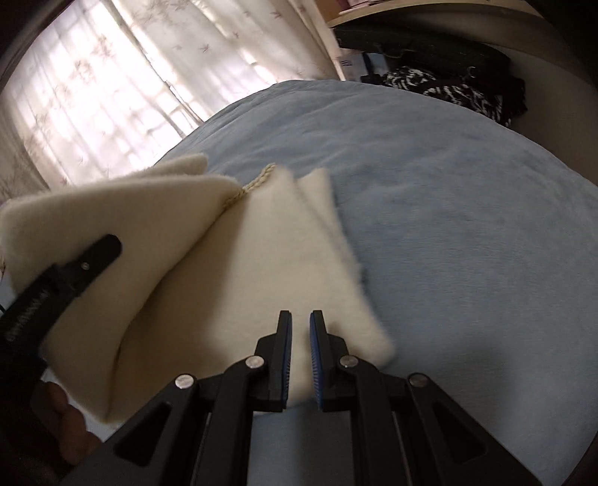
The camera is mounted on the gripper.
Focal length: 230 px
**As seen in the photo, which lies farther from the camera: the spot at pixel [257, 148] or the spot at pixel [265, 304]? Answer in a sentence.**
Of the spot at pixel [257, 148] and the spot at pixel [265, 304], the camera is farther from the spot at pixel [257, 148].

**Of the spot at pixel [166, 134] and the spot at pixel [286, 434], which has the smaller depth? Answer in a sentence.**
Between the spot at pixel [166, 134] and the spot at pixel [286, 434], the one more in the foreground is the spot at pixel [286, 434].

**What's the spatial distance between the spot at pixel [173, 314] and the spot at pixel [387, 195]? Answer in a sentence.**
The actual distance between the spot at pixel [173, 314] and the spot at pixel [387, 195] is close to 0.237 meters.

